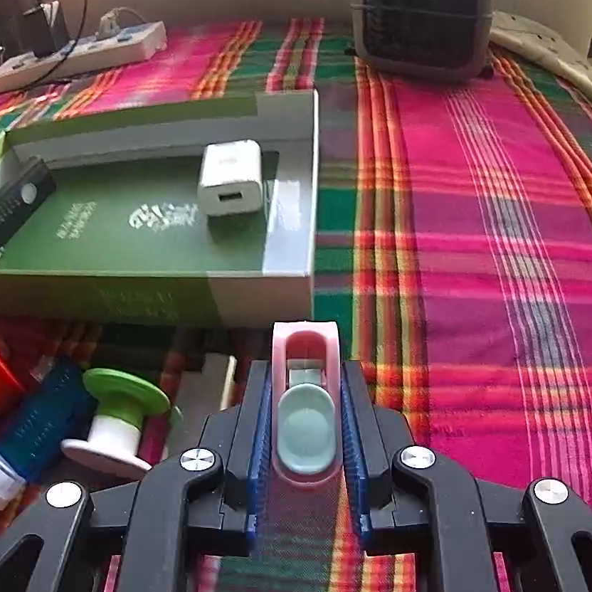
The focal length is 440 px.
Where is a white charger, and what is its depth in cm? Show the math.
Position in the image: (230, 186)
Edges: (199, 179), (262, 176)
Apparent size = √((262 − 199)² + (179 − 176)²) = 63 px
Real size ≈ 3.3 cm
Distance from the camera = focal length × real size / apparent size = 440 × 3.3 / 63 = 23.0 cm
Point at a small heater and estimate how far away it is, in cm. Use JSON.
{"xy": [423, 10], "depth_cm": 29.8}
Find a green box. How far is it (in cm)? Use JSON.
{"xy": [123, 245], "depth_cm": 22.2}
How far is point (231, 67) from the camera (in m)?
0.39
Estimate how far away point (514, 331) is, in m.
0.17
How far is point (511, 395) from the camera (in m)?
0.15
